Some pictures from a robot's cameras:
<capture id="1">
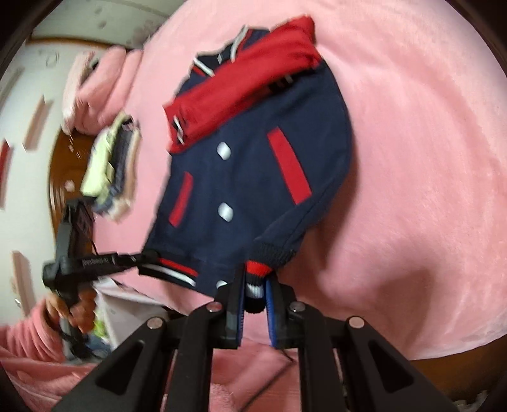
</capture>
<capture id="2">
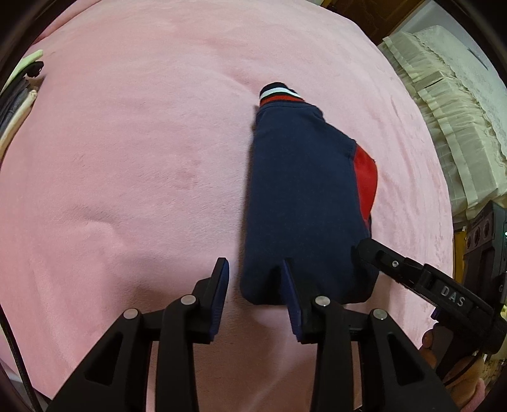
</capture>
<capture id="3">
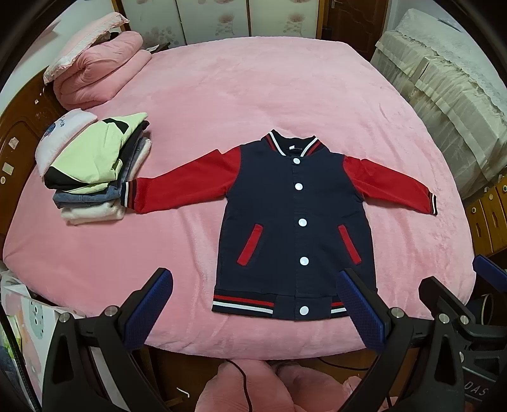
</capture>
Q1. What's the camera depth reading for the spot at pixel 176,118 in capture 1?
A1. Approximately 29.9 cm.

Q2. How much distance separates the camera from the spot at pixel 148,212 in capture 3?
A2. Approximately 40.9 cm.

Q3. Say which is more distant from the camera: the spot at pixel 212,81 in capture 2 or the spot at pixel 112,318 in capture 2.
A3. The spot at pixel 212,81 in capture 2.

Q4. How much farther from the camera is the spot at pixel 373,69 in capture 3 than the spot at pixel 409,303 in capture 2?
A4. 47.7 cm.

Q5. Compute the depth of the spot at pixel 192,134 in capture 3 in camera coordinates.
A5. Approximately 50.3 cm.

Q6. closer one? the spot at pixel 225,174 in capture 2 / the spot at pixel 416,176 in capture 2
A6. The spot at pixel 225,174 in capture 2.

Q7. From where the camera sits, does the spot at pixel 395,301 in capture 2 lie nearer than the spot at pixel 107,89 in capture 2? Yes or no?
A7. No.

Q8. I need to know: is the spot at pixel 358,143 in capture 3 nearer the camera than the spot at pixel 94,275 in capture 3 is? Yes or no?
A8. No.

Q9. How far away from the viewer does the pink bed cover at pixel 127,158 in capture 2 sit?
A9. Approximately 15.2 cm.

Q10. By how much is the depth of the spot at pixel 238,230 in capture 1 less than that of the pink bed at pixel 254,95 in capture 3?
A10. 36.7 cm.

